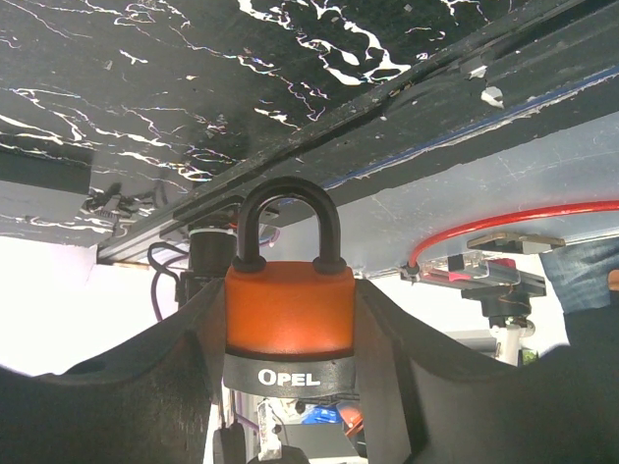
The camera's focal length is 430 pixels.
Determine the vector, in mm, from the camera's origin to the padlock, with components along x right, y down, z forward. (-3, 20, 133)
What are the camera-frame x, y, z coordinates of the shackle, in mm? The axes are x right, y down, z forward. (-3, -14, 133)
